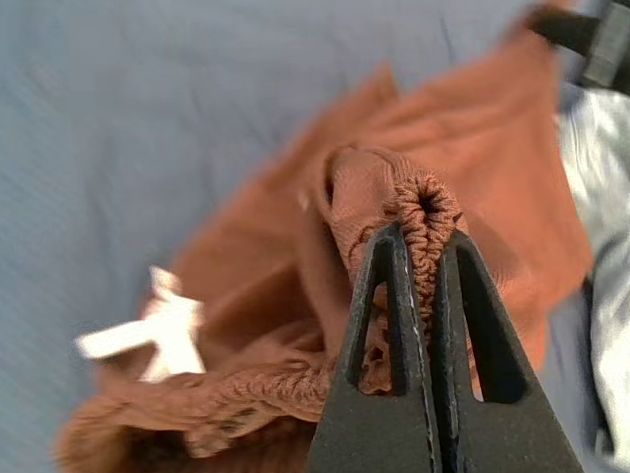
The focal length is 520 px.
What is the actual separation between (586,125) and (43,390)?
1.748ft

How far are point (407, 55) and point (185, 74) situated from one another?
8.72 inches

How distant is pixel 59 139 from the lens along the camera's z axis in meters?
0.395

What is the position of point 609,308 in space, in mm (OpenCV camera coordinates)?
(275, 67, 454)

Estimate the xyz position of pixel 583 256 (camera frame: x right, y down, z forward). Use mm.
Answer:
(243, 18, 443)

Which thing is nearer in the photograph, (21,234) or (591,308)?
(21,234)

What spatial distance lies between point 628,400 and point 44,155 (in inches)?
20.35

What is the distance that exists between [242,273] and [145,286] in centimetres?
7.5

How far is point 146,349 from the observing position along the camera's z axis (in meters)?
0.332

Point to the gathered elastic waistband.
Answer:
(425,203)

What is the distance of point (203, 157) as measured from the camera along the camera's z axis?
42.8 cm

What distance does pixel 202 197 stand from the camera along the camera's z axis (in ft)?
1.375

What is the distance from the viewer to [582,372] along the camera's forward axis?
1.457 feet

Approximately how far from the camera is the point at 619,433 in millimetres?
406

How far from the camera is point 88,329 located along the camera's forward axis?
360 mm

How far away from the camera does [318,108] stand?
475mm

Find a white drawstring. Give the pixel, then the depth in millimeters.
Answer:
(163, 332), 332 millimeters

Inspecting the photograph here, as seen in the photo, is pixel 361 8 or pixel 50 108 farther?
pixel 361 8
